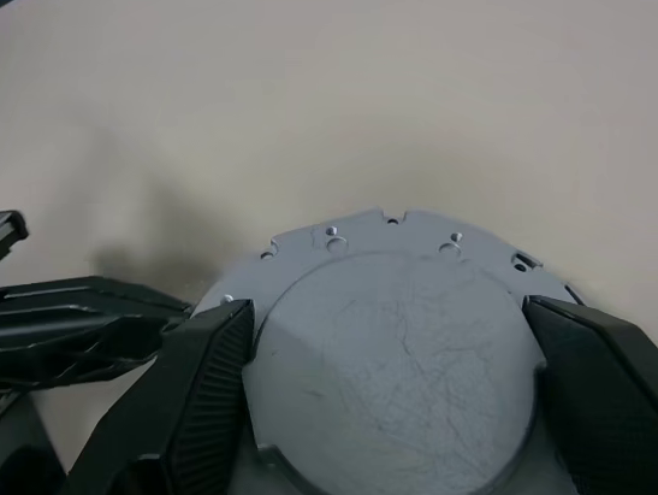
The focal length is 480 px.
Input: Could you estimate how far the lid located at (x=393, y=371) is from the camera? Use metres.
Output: 0.09 m
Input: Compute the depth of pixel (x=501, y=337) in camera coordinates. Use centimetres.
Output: 9 cm
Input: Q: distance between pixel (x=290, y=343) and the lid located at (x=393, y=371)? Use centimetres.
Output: 2 cm
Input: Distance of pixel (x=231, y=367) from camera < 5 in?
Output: Yes
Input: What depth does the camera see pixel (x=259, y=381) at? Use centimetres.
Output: 9 cm
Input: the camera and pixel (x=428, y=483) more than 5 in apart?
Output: No
